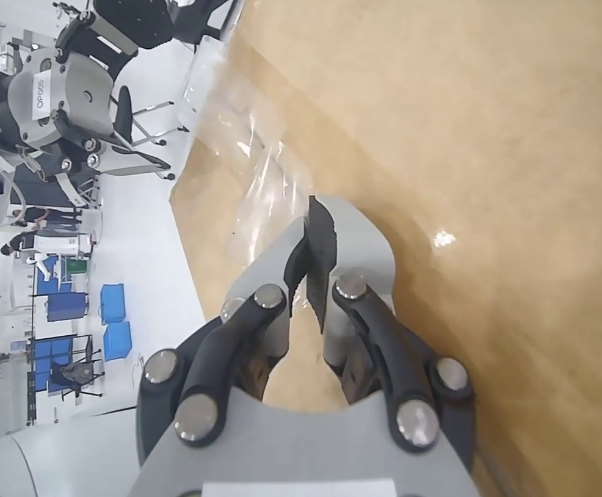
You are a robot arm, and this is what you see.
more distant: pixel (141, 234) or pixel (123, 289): pixel (123, 289)
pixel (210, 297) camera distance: 0.21 m
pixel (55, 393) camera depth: 4.38 m
